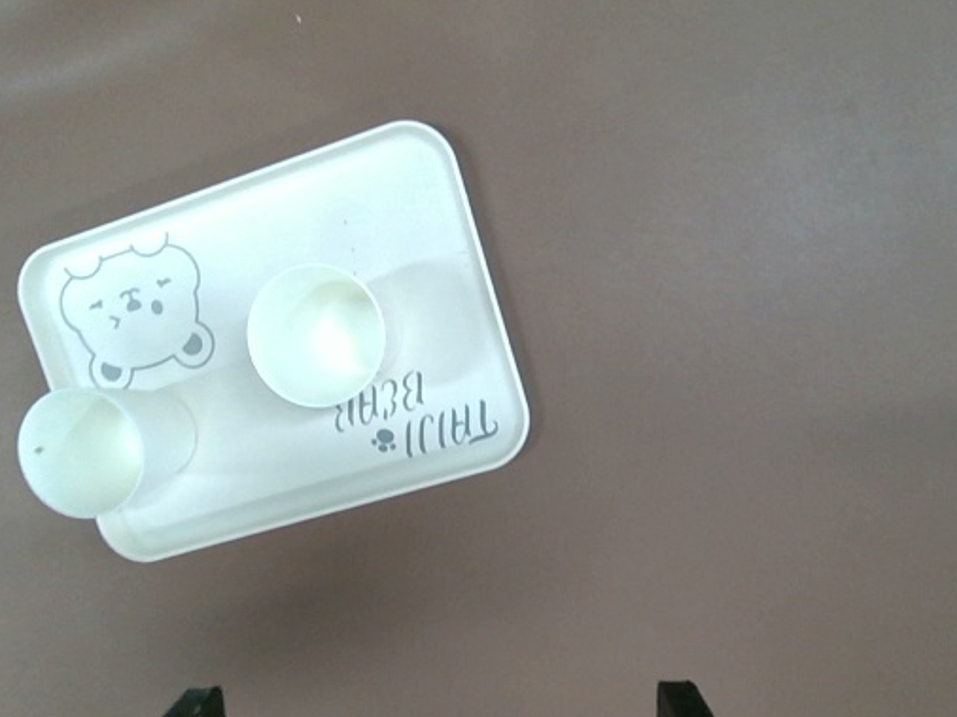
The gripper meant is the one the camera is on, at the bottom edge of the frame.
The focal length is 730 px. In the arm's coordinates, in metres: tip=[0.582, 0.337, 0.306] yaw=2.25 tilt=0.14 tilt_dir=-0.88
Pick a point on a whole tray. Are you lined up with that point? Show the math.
Whole tray: pixel (430, 222)
Where the gripper would land: (536, 466)
Error right in the image: about -0.065 m
Error up in the image: about 0.154 m
Image right, in the arm's axes = (cos(yaw), sin(yaw)) = (cos(2.25), sin(2.25)) = (-0.628, 0.778)
Image up, in the arm's axes = (-sin(yaw), cos(yaw)) = (-0.778, -0.628)
Move = error right * image right + error up * image up = -0.065 * (-0.628, 0.778) + 0.154 * (-0.778, -0.628) = (-0.079, -0.147) m
Goal = tip + move = (0.582, 0.337) + (-0.079, -0.147) = (0.503, 0.190) m
Distance to move = sqrt((-0.079)^2 + (-0.147)^2) = 0.167 m
Lined up (within 0.02 m)? 0.167 >= 0.02, so no
